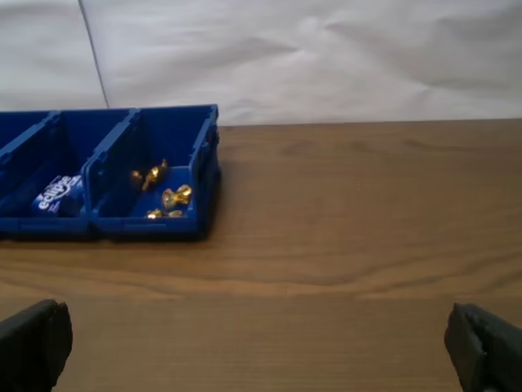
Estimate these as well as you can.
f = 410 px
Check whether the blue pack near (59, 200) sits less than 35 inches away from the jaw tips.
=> yes
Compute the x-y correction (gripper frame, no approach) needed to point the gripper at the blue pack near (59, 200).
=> left 8.2 inches, then down 5.3 inches
